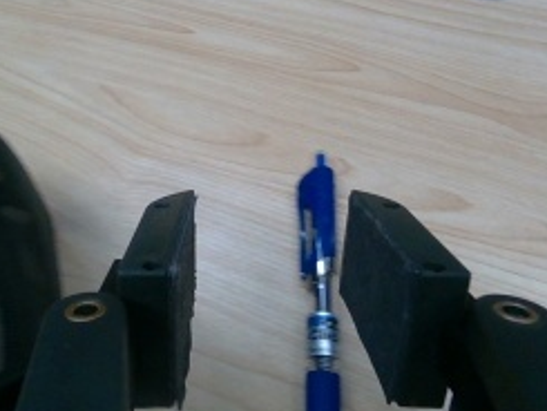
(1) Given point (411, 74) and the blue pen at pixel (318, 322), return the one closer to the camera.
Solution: Should be the blue pen at pixel (318, 322).
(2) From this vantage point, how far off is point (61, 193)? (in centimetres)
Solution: 21.7 cm or so.
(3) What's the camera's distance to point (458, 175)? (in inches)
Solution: It's about 8.6 in away.
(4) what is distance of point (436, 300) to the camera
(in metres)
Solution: Somewhere near 0.077 m.
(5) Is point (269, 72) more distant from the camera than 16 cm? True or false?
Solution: True
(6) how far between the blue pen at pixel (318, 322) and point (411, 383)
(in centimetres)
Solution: roughly 9.1 cm
